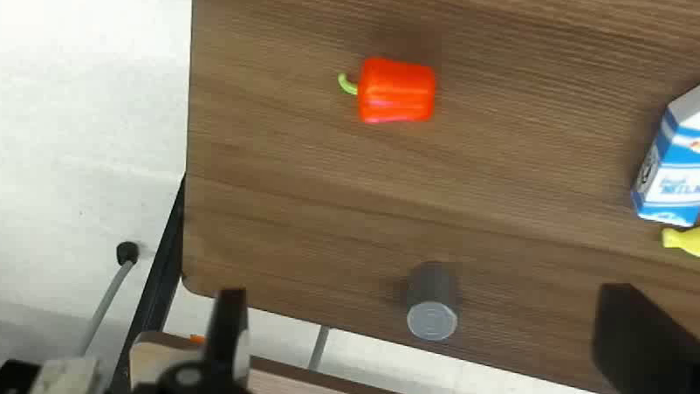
The distance between the camera and the orange pepper located at (398, 90) comes out to 48 centimetres.
Between the spot at (658, 12) and the spot at (178, 166), the one more in the foreground is the spot at (658, 12).
The distance from the orange pepper located at (398, 90) to the spot at (533, 369) is 35 centimetres.
Relative to the camera, the milk carton located at (685, 157) sits at a depth of 45 centimetres.
Measured from the camera, the spot at (603, 38) is 49 centimetres away.
Between the spot at (531, 141) and the spot at (364, 350), the one closer to the camera is the spot at (531, 141).
